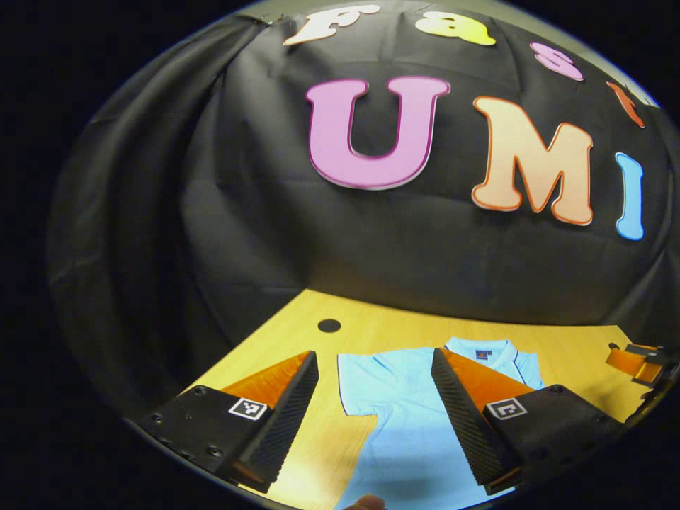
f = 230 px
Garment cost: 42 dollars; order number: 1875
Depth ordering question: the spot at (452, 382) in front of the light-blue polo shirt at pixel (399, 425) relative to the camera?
Yes
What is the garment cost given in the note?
The garment cost is 42 dollars.
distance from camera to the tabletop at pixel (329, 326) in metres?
About 0.479 m
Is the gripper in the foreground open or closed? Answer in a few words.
It is open.
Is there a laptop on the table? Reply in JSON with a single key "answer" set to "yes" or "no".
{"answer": "no"}
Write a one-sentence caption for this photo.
A gripper reaches over a light-blue polo shirt on a wooden table, with colorful letters on a black backdrop behind it.
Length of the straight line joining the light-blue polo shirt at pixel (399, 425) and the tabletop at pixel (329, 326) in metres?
About 0.290 m
